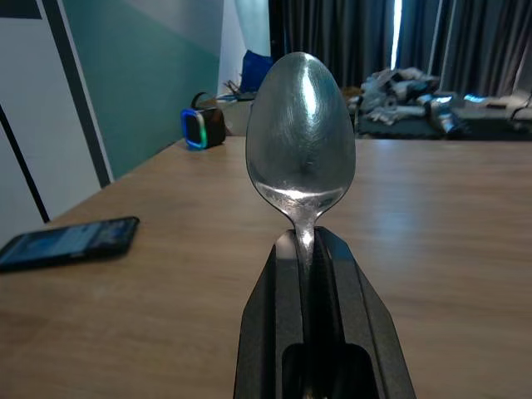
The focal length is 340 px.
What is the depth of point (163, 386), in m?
0.219
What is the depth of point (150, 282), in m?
0.318
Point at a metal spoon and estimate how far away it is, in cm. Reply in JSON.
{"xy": [299, 138], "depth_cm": 12.1}
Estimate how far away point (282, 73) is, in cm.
13.1
